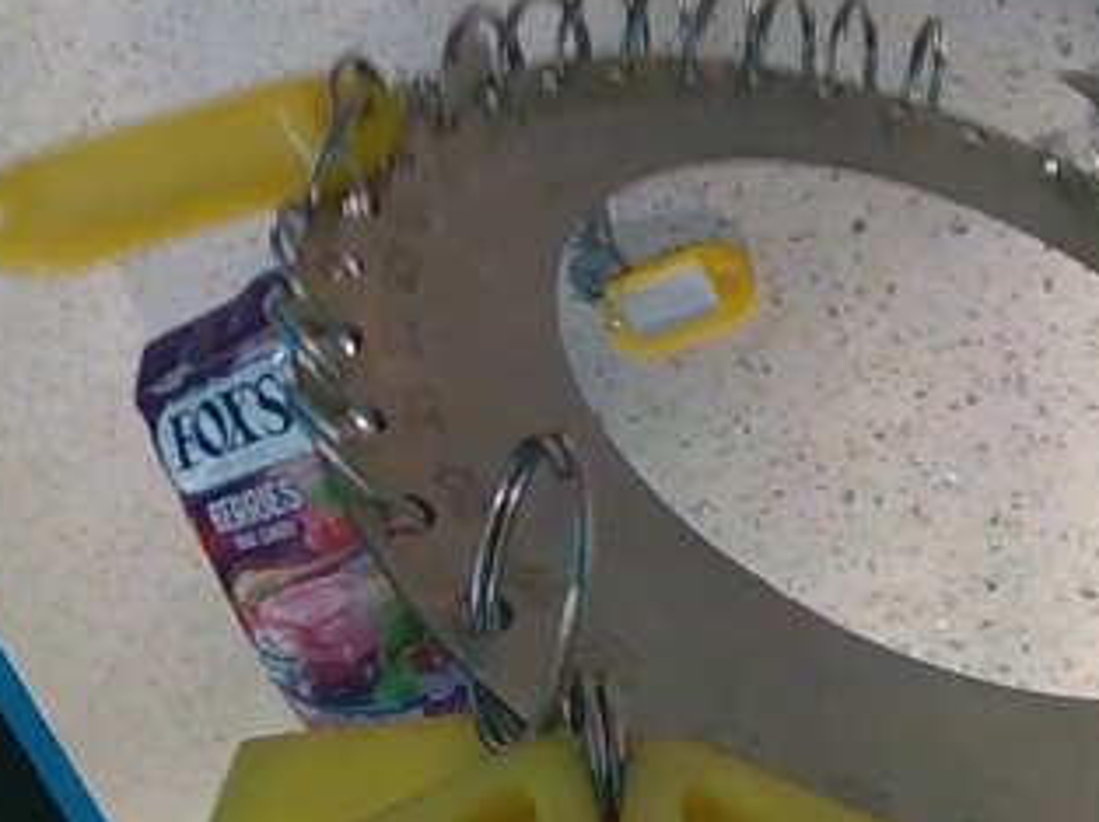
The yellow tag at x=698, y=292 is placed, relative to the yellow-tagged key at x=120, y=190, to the right in this shot.
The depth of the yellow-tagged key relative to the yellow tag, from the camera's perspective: closer.
